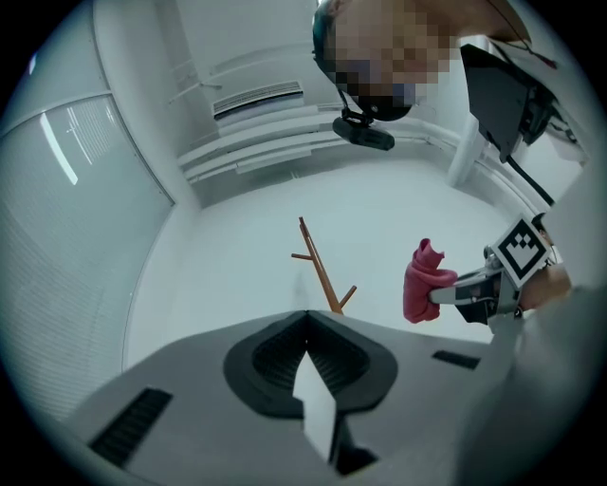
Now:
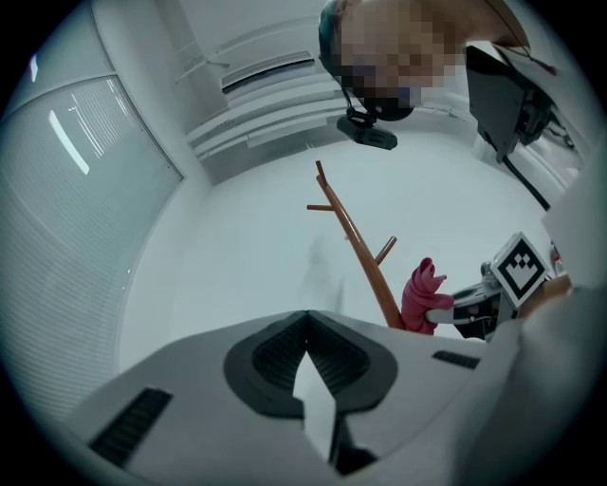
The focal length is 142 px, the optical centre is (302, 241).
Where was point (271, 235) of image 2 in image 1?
[260, 267]
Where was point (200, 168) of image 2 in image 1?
[190, 192]
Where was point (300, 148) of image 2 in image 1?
[285, 177]
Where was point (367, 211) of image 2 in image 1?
[343, 246]
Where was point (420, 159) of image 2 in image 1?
[394, 192]
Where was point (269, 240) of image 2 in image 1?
[258, 271]
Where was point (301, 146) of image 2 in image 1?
[286, 175]
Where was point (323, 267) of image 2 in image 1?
[305, 296]
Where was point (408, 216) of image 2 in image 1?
[377, 251]
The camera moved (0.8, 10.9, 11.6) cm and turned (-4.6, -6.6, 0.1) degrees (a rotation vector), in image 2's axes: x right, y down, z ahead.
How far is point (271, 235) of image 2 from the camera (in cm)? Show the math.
In image 1: (260, 267)
Lens distortion: small
Corrected for the turn = (260, 267) rotated by (4.6, 6.6, -0.1) degrees = (278, 255)
Disparity in y = 255 - 235 = 20 px
Pixels from centre = 255 - 241 = 14 px
Depth = (focal length * move down - pixels from centre * move ahead) / disparity = (142 * 10.9 - 14 * 11.6) / 20 = (1547.8 - 162.4) / 20 = 1385.4 / 20 = 69.3 cm
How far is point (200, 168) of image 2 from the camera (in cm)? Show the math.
In image 1: (190, 192)
Lens distortion: too large to triangulate
Depth by eye ~ 104.2 cm
